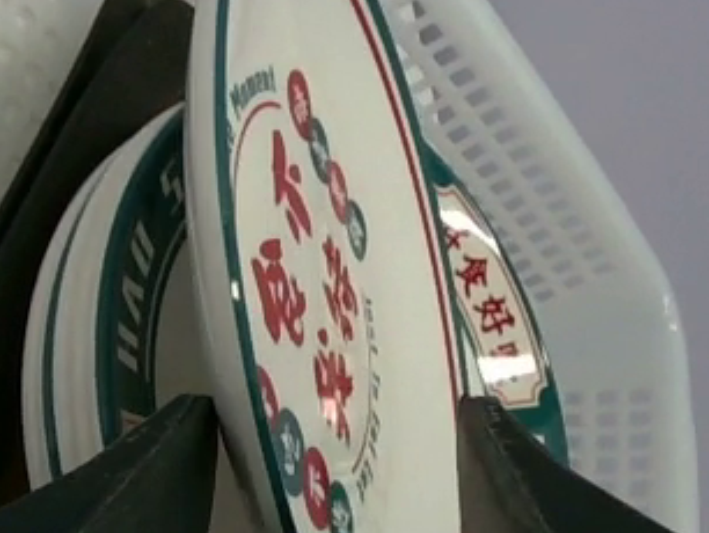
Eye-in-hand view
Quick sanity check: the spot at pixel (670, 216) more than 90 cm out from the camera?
No

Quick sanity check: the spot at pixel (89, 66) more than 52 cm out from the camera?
No

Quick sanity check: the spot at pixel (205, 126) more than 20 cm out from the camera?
No

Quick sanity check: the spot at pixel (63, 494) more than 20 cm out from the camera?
No

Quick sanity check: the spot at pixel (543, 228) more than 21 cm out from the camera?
Yes

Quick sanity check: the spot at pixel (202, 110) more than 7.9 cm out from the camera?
Yes

